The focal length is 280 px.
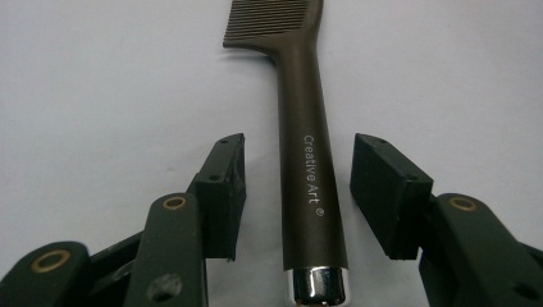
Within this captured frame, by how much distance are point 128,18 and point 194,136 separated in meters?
0.09

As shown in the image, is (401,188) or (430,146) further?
(430,146)

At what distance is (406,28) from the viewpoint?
153 millimetres

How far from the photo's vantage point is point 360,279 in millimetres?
92

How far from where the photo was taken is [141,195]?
10.6 centimetres

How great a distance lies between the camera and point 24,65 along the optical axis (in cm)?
13.9

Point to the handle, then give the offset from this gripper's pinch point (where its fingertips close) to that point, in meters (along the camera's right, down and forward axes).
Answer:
(297, 192), offset (-0.002, 0.006, -0.023)

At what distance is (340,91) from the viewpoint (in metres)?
0.13

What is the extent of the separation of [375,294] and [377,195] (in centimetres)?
3.7

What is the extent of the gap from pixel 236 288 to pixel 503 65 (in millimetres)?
164

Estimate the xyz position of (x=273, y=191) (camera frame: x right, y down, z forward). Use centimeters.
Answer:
(0.1, 1.5, 10.7)

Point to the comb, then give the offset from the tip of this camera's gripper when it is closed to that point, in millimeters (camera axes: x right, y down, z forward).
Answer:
[306,166], offset (1, -2, -22)

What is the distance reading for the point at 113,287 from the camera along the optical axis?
57mm

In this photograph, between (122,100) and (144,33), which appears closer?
(122,100)

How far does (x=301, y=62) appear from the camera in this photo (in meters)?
0.12

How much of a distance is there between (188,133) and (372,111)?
3.23 inches

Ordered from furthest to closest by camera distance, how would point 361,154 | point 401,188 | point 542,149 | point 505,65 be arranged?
1. point 505,65
2. point 542,149
3. point 361,154
4. point 401,188

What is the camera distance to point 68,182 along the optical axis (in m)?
0.11

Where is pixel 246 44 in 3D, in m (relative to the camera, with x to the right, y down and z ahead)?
(-0.012, -0.054, 0.138)
